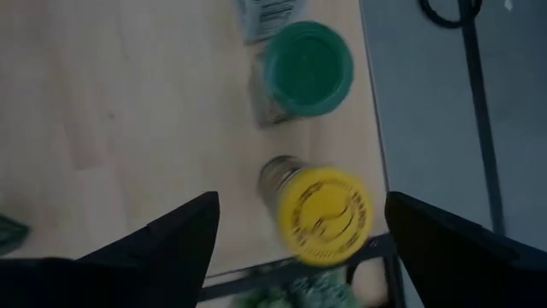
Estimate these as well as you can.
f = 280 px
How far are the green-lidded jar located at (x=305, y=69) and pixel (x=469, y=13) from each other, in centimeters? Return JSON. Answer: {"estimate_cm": 154.0}
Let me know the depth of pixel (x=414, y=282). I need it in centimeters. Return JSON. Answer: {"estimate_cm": 8.8}
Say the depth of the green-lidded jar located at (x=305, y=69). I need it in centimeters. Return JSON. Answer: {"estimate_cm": 13.2}
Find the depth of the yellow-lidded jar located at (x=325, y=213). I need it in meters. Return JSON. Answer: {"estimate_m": 0.137}
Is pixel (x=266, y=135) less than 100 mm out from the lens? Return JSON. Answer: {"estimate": false}
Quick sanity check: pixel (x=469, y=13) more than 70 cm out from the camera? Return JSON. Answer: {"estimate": true}
